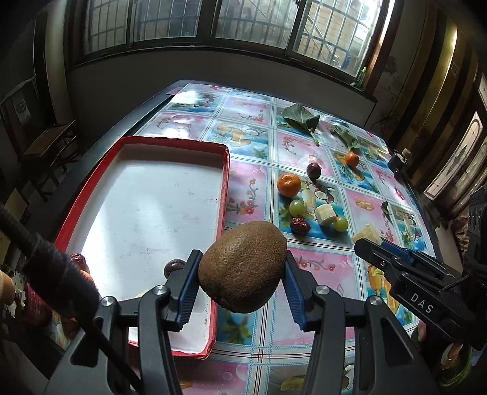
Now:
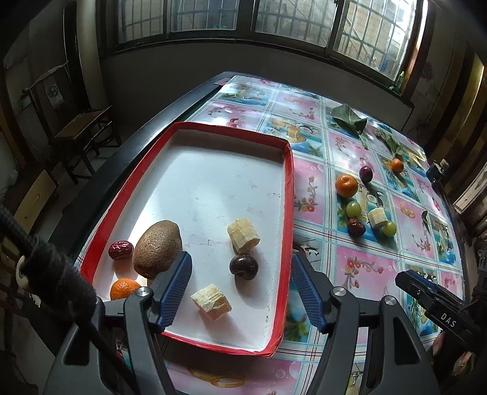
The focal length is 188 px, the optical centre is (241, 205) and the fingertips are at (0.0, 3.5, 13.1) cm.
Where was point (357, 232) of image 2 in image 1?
[301, 231]
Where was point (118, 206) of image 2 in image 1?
[71, 222]
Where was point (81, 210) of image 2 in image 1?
[43, 228]
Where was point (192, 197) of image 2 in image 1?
[134, 209]
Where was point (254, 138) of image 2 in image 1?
[194, 146]
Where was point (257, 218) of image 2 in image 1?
[193, 224]
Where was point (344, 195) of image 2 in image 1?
[286, 195]
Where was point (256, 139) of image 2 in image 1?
[195, 147]
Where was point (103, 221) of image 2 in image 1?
[58, 237]
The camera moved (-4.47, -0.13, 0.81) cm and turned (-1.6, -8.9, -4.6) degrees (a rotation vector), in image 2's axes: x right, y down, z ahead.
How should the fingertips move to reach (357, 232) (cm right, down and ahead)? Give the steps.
In image 1: (301, 231)
Lens distortion: too large to triangulate
Depth ≈ 21.8 cm
Right of the camera ≈ 15.8 cm
Down from the camera ≈ 3.7 cm
Offset = (right, down, depth) - fingertips = (15.8, 3.7, 21.8) - (0.0, 3.5, 13.1) = (15.8, 0.2, 8.7) cm
Would the fingertips close on that exact spot? no
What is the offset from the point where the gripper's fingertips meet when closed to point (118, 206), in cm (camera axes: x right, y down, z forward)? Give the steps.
In image 1: (71, 222)
Lens distortion: too large to triangulate
Depth ≈ 19.3 cm
Right of the camera ≈ -15.0 cm
Down from the camera ≈ 0.1 cm
Offset = (right, down, depth) - fingertips = (-15.0, 0.1, 19.3) - (0.0, 3.5, 13.1) = (-15.0, -3.4, 6.2) cm
Would the fingertips close on that exact spot? no
